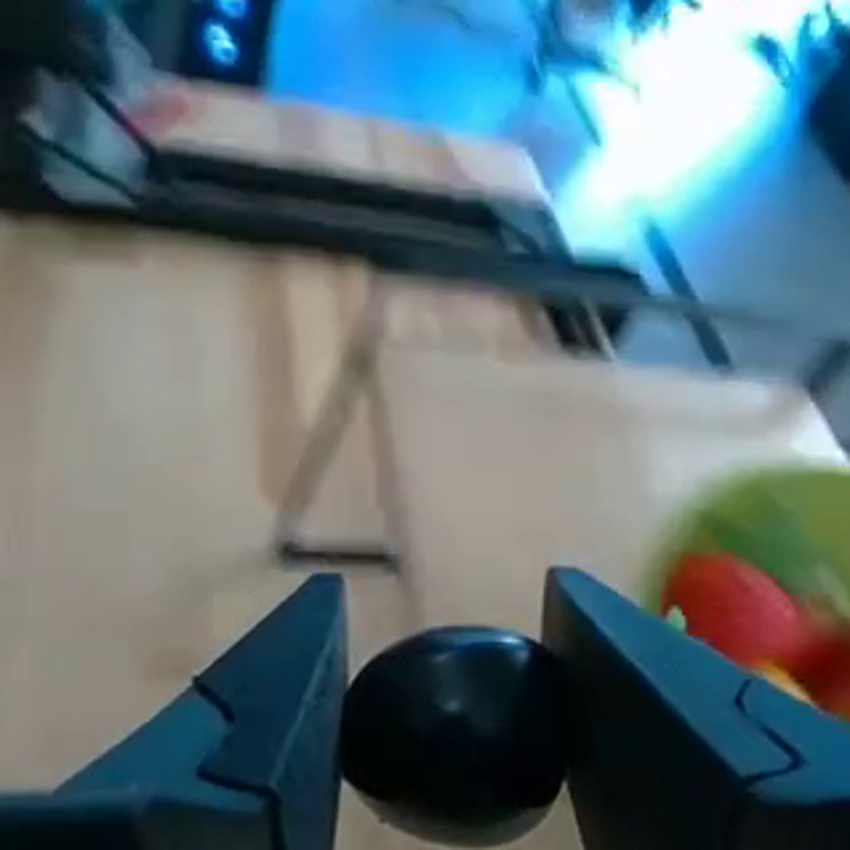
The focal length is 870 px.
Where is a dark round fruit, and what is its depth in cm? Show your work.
Pixel: (454, 723)
Opposite edges: (454, 627), (454, 846)
Size in pixels = 846 − 627 = 219 px
Physical size ≈ 2.3 cm
Depth = focal length × physical size / size in pixels = 870 × 2.3 / 219 = 9.1 cm
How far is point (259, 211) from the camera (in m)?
0.551
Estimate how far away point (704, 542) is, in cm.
20.5
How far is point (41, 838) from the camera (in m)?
0.035
